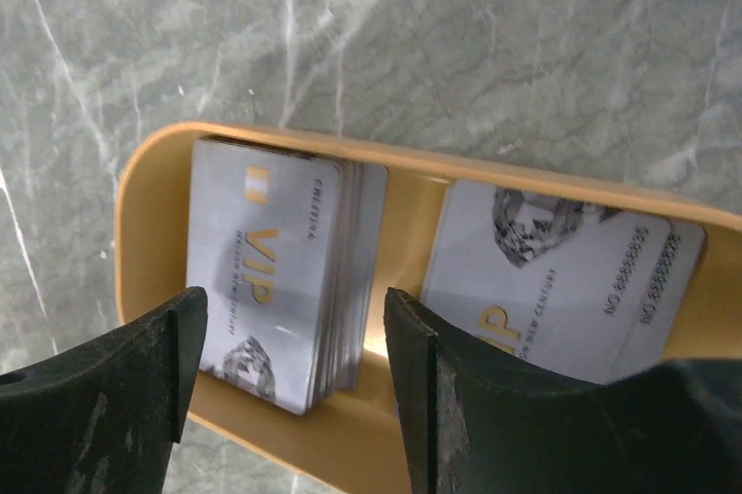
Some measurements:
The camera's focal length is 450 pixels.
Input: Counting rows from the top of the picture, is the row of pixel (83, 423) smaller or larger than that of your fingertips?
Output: Larger.
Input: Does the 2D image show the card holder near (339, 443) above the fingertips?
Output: No.
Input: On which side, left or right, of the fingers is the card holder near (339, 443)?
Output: Right.
